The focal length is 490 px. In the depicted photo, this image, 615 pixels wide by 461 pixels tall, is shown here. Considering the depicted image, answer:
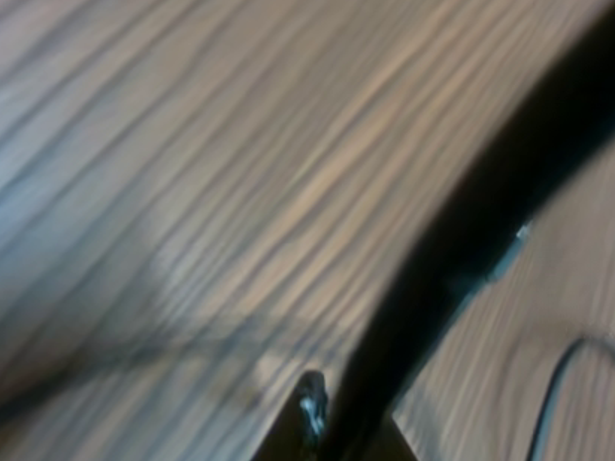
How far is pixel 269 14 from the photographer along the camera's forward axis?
17.3 centimetres

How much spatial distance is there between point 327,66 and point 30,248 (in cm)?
11.6

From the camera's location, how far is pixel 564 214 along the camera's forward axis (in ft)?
0.806

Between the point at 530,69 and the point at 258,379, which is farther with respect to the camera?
the point at 530,69

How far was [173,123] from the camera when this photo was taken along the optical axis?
14.8 centimetres

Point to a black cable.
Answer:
[566, 106]

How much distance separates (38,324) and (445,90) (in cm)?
17.9

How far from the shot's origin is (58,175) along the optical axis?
0.428 feet

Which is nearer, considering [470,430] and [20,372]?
[20,372]

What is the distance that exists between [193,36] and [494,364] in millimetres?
171

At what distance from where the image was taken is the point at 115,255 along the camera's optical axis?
0.134 m

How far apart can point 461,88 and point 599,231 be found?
0.397 ft

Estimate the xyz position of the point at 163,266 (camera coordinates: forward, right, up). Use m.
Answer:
(0.140, -0.040, -0.010)

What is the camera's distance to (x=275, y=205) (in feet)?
0.527

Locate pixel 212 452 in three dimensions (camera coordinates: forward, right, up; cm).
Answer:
(13.8, -2.6, -6.2)

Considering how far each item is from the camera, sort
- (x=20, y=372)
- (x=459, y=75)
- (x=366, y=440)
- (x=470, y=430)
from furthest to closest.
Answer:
1. (x=459, y=75)
2. (x=470, y=430)
3. (x=20, y=372)
4. (x=366, y=440)

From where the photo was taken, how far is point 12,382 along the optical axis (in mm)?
118

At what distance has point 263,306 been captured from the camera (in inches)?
6.01
